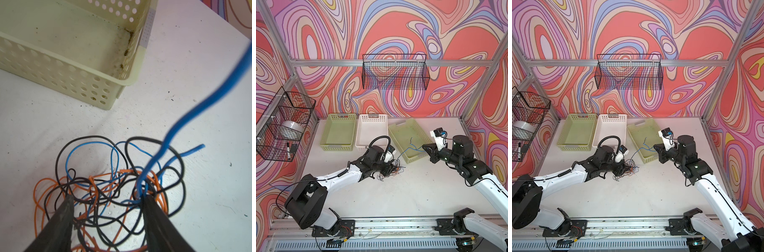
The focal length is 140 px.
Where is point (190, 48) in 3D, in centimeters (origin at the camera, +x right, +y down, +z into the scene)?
(14.9, -17.0, 35.0)

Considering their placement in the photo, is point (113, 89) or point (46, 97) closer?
point (113, 89)

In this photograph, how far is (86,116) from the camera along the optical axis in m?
0.215

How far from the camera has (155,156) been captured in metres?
0.074

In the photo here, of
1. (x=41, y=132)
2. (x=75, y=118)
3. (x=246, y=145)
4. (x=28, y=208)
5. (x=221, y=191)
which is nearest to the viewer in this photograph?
(x=28, y=208)

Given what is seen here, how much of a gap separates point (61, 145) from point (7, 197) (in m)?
0.081

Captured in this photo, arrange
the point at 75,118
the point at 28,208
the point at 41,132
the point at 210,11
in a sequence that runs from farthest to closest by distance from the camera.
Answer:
the point at 210,11, the point at 75,118, the point at 41,132, the point at 28,208

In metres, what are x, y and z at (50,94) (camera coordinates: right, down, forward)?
(-0.118, -0.046, 0.206)

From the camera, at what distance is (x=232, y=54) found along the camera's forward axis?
393 mm

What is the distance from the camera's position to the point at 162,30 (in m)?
0.343

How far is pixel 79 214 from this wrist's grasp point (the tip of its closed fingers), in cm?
10.5

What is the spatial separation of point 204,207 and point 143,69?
23.9 centimetres

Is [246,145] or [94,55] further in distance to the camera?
[246,145]

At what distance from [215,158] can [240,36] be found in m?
0.373

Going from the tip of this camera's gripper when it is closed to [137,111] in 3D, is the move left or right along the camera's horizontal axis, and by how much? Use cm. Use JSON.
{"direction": "right", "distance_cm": 3.1}

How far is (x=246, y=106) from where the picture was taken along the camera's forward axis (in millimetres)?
341

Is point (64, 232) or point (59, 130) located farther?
point (59, 130)

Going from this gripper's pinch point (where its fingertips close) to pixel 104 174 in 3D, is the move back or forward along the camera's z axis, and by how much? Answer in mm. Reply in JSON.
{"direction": "forward", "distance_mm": 102}

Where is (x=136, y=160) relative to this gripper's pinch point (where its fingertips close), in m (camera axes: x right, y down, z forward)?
(0.027, -0.001, 0.125)

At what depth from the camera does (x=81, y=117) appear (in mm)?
211

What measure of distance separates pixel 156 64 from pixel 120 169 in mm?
213

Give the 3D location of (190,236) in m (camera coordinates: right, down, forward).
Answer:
(0.088, 0.143, 0.211)

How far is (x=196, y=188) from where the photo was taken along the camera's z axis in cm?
23.7

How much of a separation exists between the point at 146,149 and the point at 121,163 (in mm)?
48

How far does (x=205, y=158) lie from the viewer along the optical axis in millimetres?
262

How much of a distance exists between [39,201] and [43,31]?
262mm

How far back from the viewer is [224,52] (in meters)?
0.385
